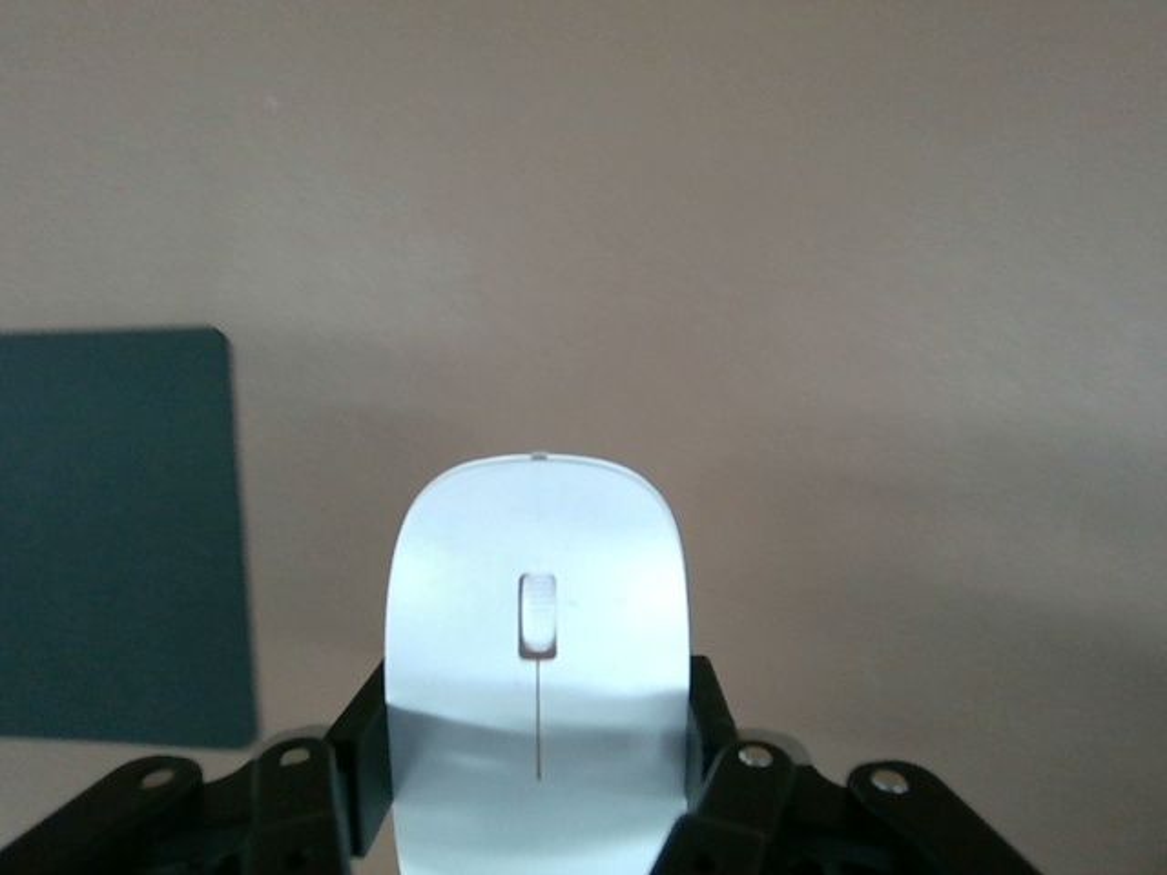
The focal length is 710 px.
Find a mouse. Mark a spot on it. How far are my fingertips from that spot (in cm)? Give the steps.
Where the fingertips would meet: at (545, 712), depth ≈ 16.4 cm
Mouse: at (537, 606), depth ≈ 13.2 cm
Ahead = object depth − fingertip depth = 13.2 − 16.4 = -3.2 cm
Right of the fingertips ≈ 0.1 cm
Down from the fingertips ≈ -3.2 cm
Straight-line distance = √(ahead² + right² + down²) = √((-3.2)² + 0.1² + (-3.2)²) = 4.5 cm
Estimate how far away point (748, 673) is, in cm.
31.4
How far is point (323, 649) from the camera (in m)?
0.337
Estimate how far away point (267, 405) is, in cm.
32.6
